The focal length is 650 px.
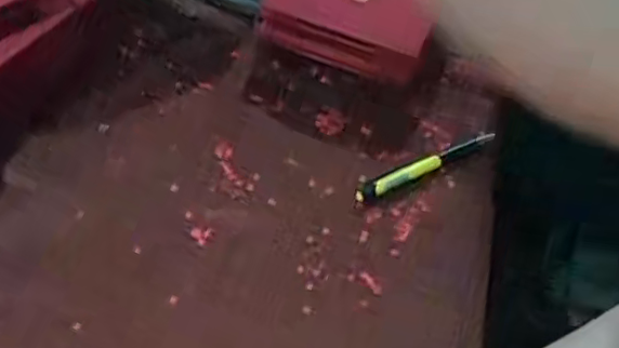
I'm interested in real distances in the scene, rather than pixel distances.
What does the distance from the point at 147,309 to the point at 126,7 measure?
32.2cm

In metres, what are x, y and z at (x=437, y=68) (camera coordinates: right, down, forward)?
(0.108, -0.089, 0.551)

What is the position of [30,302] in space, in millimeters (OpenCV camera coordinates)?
(-191, 88, 447)

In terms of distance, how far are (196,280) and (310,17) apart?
9.30 inches

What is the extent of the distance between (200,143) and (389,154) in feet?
0.497

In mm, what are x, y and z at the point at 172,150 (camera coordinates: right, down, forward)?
(-106, -18, 508)

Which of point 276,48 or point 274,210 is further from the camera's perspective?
point 276,48

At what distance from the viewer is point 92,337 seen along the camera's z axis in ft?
1.410

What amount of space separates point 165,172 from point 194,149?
30 millimetres

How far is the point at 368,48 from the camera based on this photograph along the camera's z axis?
1.808 feet

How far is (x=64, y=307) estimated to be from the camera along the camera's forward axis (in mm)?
445

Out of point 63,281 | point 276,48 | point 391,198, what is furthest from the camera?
point 276,48

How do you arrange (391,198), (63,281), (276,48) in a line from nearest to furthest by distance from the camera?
1. (63,281)
2. (391,198)
3. (276,48)

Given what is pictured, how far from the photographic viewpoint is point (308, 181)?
0.506 meters

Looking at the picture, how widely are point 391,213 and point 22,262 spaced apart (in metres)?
0.269

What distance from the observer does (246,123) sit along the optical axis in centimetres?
53.0

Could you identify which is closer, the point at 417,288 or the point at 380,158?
the point at 417,288

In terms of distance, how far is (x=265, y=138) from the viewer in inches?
20.53

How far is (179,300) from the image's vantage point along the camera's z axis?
44.5 cm

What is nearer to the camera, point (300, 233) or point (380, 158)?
point (300, 233)

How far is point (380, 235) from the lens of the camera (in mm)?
483

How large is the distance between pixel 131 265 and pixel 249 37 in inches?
9.83

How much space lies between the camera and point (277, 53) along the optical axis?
23.42 inches
